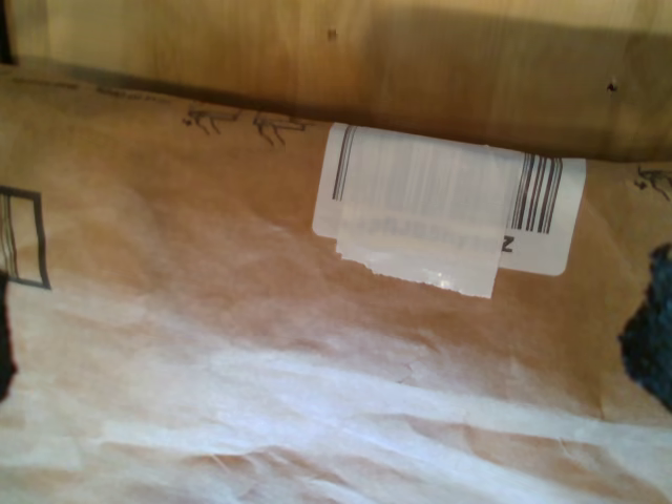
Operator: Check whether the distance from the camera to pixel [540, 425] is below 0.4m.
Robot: Yes.
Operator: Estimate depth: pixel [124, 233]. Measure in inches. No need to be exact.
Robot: 8in.
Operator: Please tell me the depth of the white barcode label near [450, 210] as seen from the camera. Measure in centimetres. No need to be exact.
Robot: 18cm.
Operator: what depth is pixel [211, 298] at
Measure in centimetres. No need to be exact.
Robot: 21cm.
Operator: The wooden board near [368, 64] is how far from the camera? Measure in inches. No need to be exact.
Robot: 10in.
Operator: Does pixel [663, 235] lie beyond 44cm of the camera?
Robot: No.
